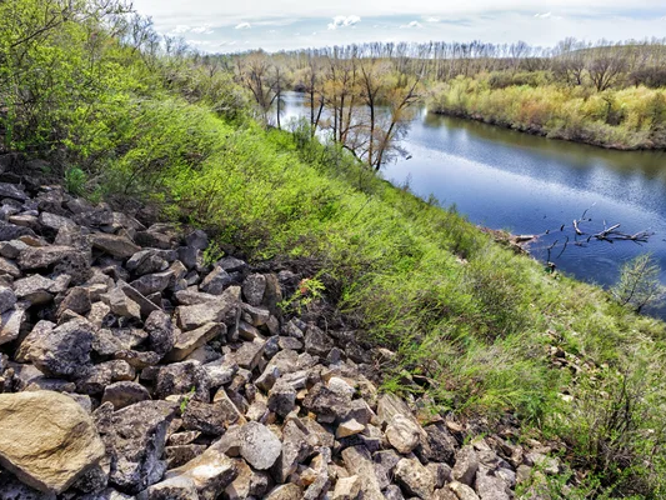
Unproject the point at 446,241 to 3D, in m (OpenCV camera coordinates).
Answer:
(2.93, -0.21, 10.58)

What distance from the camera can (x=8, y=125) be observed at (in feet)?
9.69

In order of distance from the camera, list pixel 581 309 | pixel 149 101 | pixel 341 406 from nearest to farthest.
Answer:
pixel 341 406, pixel 149 101, pixel 581 309

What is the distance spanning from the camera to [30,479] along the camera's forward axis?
1.29m

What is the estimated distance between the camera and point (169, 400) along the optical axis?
77.7 inches

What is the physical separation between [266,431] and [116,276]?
1397 millimetres

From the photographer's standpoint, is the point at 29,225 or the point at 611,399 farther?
the point at 611,399

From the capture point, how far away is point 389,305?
3.75m

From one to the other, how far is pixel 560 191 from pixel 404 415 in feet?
84.9

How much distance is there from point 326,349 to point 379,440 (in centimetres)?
79

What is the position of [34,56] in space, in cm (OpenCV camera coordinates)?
(-239, -154, 322)

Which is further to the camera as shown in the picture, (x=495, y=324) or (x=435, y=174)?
(x=435, y=174)

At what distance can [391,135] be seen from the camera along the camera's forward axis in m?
25.3

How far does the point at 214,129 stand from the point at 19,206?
132 inches

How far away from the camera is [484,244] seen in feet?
42.0

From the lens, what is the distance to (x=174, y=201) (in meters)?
3.84

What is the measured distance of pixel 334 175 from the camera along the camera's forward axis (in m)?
10.7

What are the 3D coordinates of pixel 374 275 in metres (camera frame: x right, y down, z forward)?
(0.41, 0.25, 4.03)

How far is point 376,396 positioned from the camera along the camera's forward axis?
2.85 metres

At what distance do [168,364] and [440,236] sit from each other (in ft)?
31.2

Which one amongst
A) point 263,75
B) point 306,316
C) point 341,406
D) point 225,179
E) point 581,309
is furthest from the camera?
point 263,75

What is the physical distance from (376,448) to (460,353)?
1.81 meters

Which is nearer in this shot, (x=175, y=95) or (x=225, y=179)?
(x=225, y=179)
